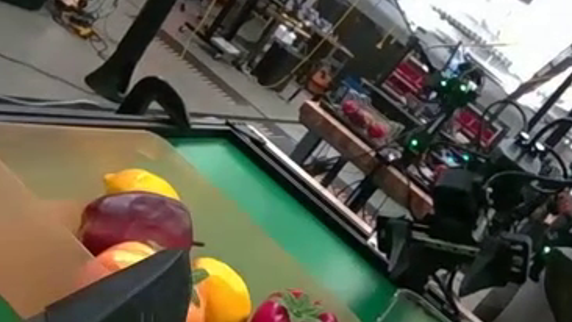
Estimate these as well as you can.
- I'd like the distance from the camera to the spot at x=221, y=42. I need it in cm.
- about 534.7cm
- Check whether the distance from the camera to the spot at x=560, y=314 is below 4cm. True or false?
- false
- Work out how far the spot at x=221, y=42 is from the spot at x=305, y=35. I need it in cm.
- about 87.5cm
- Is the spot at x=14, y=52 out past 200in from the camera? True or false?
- false
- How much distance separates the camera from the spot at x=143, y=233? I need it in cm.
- about 34.5cm
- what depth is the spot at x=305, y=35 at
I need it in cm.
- about 521.8cm
